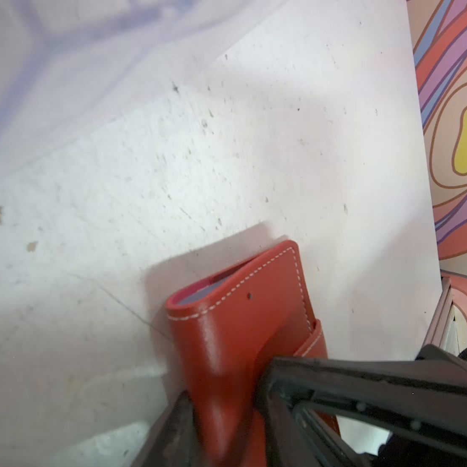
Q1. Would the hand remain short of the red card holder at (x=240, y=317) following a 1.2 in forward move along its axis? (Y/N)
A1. N.

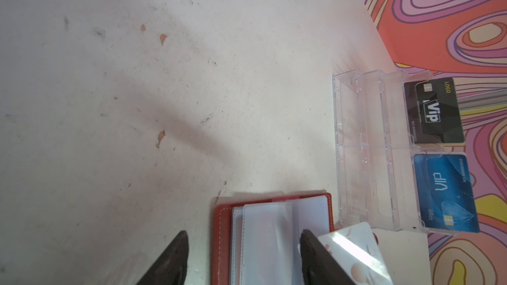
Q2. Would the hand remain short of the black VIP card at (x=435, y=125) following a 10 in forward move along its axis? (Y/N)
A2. N.

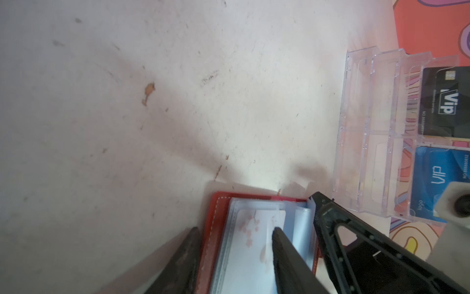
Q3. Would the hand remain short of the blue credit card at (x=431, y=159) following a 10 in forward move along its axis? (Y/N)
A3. N.

